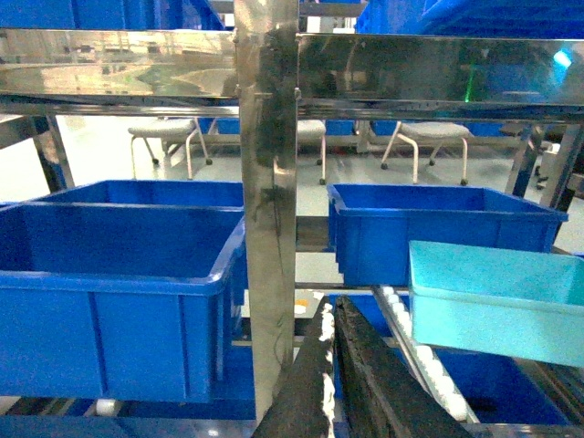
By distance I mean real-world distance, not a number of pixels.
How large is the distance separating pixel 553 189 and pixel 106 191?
1.286 meters

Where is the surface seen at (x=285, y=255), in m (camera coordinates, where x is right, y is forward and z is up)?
(-0.010, 0.280, -0.022)

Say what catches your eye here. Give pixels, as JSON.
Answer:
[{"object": "turquoise bin", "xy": [497, 301]}, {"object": "steel post", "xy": [270, 211]}]

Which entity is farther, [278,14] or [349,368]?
[278,14]

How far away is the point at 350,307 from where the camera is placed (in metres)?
0.091

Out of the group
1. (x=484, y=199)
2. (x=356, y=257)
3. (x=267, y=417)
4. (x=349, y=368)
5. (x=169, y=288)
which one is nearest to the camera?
(x=267, y=417)

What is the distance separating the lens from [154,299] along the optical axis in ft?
1.321

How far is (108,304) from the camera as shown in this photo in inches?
15.96

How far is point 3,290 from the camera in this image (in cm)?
40.3

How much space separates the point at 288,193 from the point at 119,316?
278 mm

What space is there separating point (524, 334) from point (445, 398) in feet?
0.552

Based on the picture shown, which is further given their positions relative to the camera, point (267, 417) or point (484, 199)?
point (484, 199)

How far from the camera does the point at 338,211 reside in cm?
78.2

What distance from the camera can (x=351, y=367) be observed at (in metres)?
0.082

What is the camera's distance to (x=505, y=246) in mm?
796

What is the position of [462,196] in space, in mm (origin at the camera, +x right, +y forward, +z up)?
(497, 1108, 92)

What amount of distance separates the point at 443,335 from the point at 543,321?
141mm

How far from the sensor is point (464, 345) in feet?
1.865
